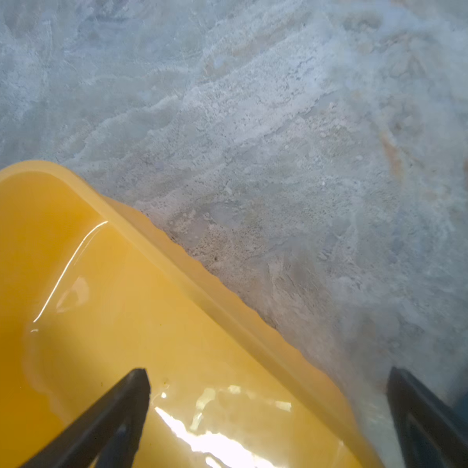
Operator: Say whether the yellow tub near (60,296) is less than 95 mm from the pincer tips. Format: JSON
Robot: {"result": false}
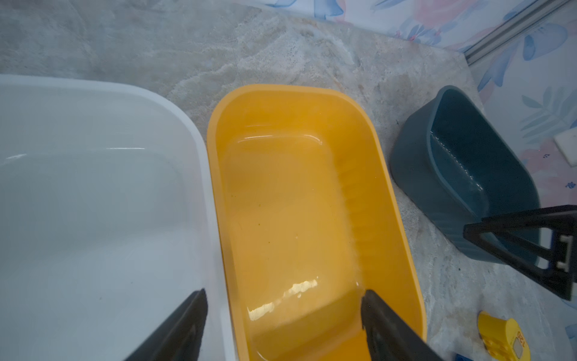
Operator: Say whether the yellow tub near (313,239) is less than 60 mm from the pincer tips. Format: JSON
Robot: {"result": false}
